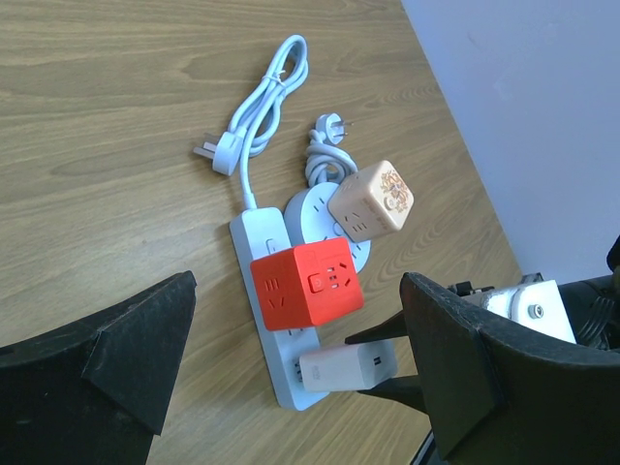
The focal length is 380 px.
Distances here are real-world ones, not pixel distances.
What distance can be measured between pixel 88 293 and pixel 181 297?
0.159 metres

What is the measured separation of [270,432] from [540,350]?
0.292 m

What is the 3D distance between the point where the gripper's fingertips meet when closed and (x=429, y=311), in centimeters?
5.4

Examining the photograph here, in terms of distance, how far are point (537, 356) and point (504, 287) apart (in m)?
0.700

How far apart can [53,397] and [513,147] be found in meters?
0.813

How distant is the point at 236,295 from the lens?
328 mm

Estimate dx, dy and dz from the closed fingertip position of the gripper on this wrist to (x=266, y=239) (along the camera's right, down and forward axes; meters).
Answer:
(-0.034, -0.015, 0.181)

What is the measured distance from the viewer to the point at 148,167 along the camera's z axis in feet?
1.006

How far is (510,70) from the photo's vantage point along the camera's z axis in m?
0.688

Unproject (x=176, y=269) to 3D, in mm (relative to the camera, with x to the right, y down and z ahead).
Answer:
(-108, 25, 300)

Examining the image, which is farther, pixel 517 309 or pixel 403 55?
pixel 403 55

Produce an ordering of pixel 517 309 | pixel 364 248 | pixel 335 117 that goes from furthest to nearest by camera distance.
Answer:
pixel 335 117 > pixel 364 248 > pixel 517 309

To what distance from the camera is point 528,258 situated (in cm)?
77.7

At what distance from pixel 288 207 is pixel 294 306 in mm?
131

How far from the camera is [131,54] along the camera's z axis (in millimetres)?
324

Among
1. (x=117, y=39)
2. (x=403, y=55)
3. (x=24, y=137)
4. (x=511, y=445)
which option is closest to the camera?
(x=511, y=445)

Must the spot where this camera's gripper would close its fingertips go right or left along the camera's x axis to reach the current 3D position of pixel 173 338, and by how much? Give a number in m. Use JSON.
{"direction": "left", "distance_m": 0.042}

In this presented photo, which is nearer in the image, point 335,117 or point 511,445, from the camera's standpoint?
point 511,445

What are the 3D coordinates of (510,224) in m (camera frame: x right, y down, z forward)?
(0.406, -0.028, 0.776)

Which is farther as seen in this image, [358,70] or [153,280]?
[358,70]

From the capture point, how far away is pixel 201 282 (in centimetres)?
31.0

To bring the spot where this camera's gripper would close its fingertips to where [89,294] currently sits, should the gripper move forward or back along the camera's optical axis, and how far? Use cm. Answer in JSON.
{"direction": "forward", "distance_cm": 10.6}

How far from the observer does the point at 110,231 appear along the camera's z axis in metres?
0.275

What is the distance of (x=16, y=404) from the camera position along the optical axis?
62 mm

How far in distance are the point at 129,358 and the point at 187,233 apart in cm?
22.5

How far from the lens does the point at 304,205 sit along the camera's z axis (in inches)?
14.31

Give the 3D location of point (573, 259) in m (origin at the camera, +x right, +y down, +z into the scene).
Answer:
(0.505, 0.041, 0.726)
